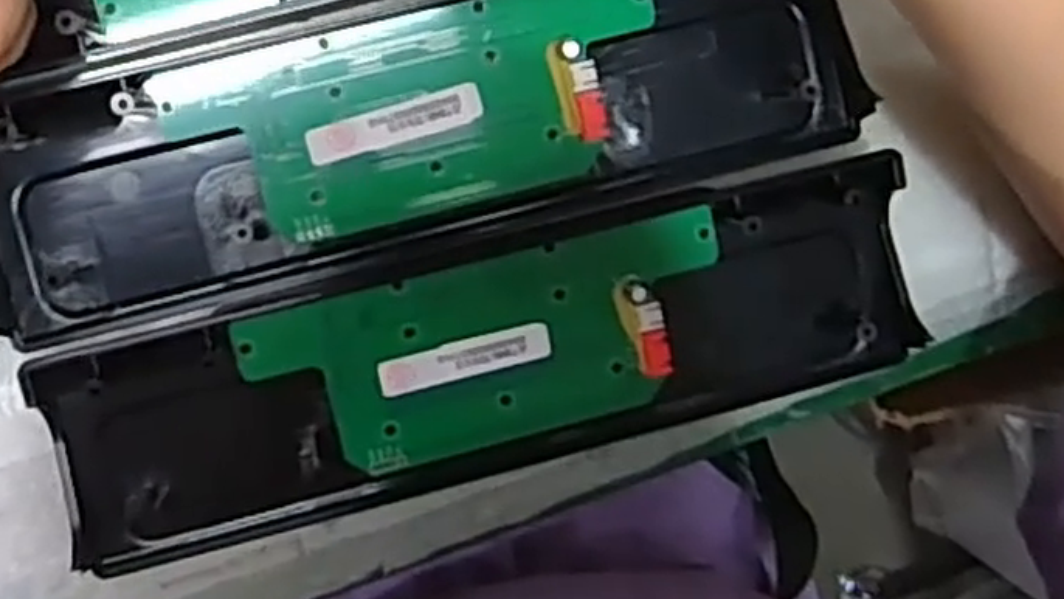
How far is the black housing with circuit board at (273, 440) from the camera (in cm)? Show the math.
Edges: (67, 469), (894, 241)
Real span ≈ 24.2 cm
Span in the image = √((894 − 67)² + (469 − 241)²) = 858 px
Focal length ≈ 1090 px
Depth = focal length × real span / span in the image = 1090 × 24.2 / 858 = 30.7 cm
